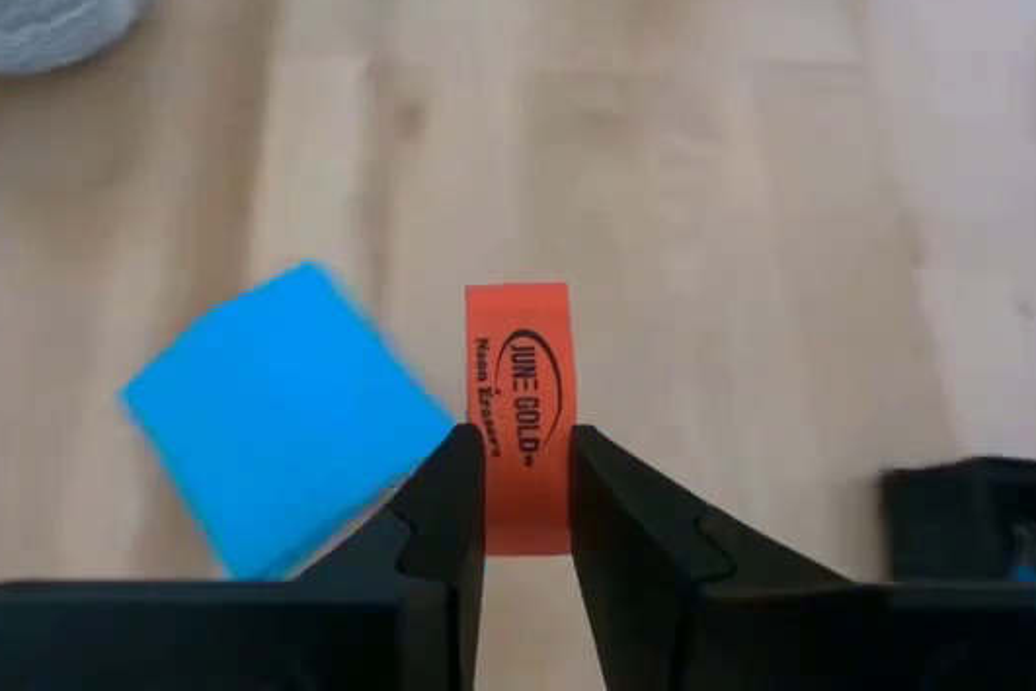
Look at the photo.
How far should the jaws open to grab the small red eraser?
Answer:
About 1.7 cm
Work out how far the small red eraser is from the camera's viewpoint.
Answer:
About 10.0 cm
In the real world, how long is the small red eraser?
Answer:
About 4.3 cm
